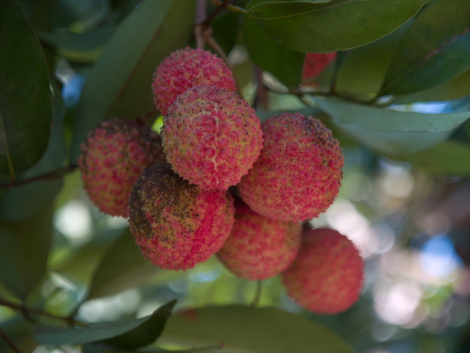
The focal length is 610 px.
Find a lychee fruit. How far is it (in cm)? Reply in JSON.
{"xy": [293, 170], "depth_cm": 18.0}
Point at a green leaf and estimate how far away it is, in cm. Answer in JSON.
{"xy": [105, 329], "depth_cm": 18.6}
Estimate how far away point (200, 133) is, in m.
0.165
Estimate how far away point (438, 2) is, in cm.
21.0
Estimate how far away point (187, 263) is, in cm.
18.5
